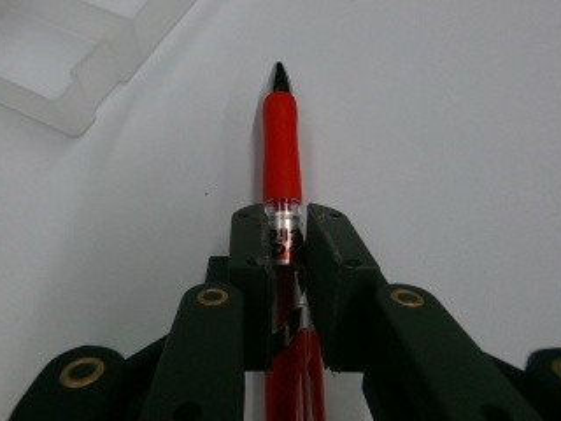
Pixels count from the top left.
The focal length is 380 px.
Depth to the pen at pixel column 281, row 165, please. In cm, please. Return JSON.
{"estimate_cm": 10.4}
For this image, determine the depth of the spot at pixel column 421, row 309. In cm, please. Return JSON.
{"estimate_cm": 6.9}
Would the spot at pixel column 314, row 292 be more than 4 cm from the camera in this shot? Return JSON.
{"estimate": true}
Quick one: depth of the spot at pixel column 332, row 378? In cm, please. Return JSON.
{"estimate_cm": 9.2}
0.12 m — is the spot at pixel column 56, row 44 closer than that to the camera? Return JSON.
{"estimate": false}
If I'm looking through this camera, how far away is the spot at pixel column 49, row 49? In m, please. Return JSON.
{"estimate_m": 0.152}
